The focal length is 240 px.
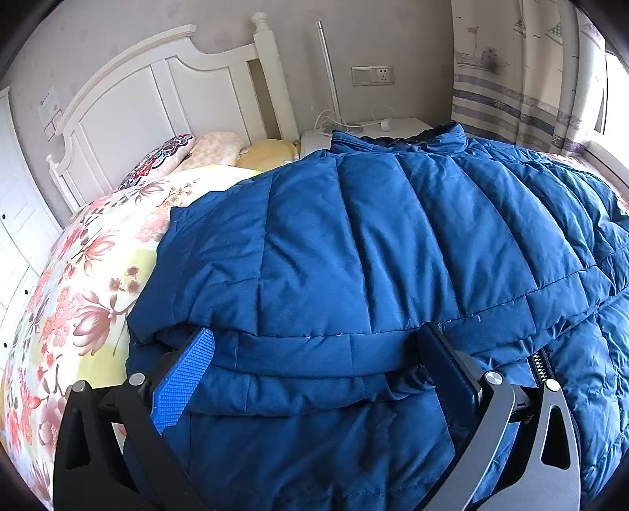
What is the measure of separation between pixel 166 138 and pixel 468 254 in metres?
1.19

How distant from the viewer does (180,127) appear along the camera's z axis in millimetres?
824

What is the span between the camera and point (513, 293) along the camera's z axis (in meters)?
0.10

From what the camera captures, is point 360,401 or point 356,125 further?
point 356,125

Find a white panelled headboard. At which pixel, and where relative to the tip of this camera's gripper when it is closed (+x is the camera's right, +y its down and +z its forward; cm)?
[157, 102], offset (-68.5, -71.6, 58.6)

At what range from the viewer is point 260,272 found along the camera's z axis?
0.406 ft

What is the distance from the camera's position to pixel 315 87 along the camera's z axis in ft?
2.62

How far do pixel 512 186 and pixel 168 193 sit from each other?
39.0cm

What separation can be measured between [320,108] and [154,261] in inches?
36.44

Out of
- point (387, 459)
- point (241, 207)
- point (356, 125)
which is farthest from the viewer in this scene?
point (356, 125)

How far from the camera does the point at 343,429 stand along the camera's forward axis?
91 millimetres

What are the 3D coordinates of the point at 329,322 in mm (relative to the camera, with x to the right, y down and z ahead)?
(6, 28, 106)

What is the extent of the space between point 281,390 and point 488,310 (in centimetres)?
10.8

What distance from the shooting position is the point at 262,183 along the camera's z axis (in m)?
0.19

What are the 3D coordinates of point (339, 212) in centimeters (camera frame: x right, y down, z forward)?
(1.4, -2.9, 14.5)

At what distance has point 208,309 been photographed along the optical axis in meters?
0.11

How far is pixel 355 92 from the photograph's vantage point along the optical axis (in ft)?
2.70

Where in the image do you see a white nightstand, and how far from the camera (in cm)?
(377, 130), 79.8 cm

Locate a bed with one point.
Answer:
(91,275)

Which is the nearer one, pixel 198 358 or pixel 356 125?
pixel 198 358
